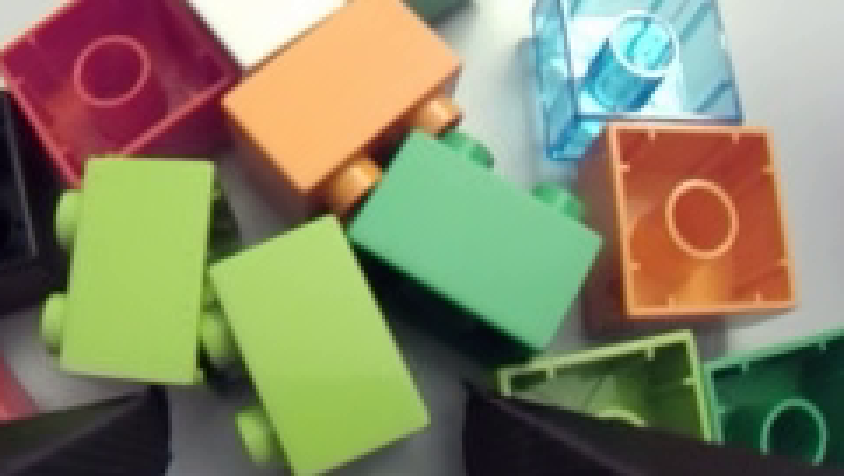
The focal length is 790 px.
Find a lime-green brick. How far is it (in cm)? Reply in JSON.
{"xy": [313, 344], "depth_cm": 10.3}
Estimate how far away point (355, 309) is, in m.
0.104
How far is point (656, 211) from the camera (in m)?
0.121
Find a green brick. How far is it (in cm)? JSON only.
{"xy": [810, 397], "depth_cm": 11.6}
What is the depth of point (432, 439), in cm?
12.8
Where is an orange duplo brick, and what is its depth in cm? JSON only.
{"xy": [334, 99], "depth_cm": 11.3}
